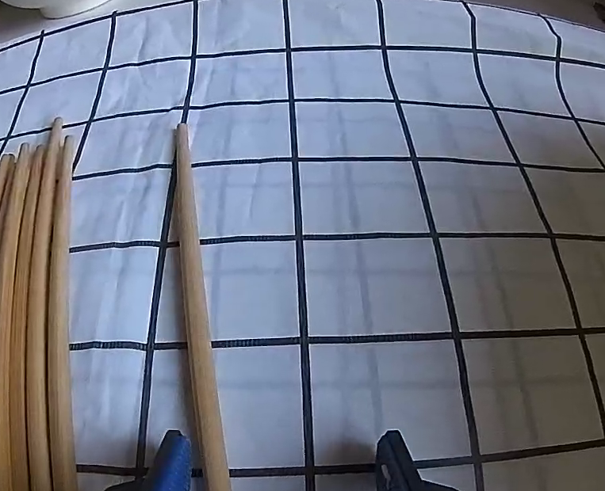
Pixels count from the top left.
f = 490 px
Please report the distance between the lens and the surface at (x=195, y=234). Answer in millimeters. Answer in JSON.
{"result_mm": 167}
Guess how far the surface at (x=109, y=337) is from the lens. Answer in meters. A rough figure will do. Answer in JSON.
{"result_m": 0.14}
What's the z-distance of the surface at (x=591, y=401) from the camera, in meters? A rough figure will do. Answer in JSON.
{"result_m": 0.13}
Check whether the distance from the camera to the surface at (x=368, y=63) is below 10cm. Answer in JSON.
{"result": false}
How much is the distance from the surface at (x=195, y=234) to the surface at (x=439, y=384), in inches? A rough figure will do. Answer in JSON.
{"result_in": 4}
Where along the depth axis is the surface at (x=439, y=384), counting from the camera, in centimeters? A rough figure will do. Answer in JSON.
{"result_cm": 14}
